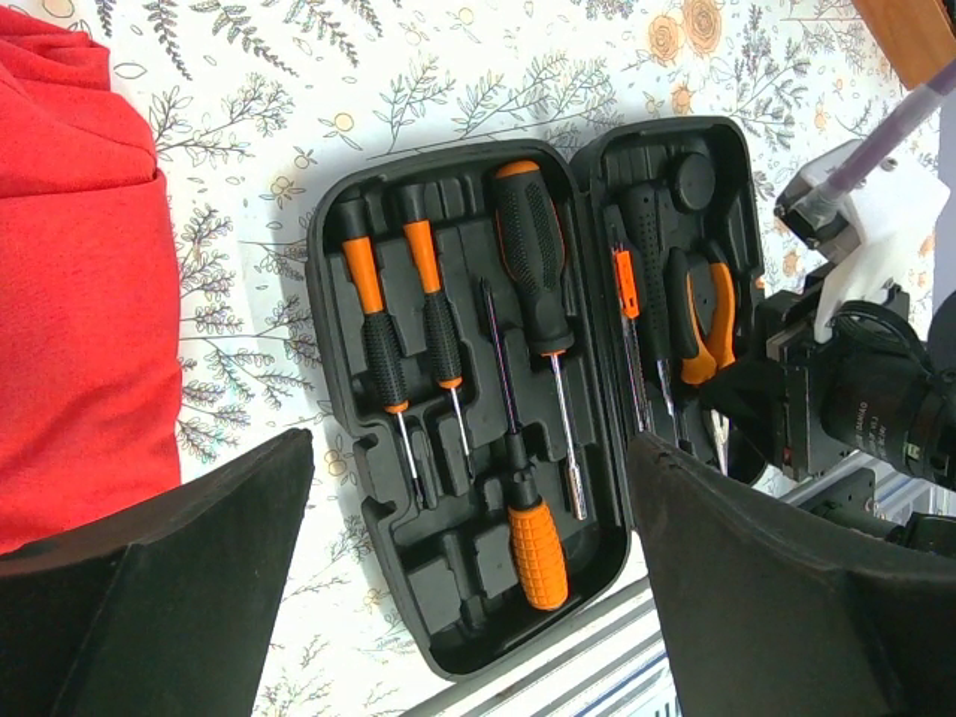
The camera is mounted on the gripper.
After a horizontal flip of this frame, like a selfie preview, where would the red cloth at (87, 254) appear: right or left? right
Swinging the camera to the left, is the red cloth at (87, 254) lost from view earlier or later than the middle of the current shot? later
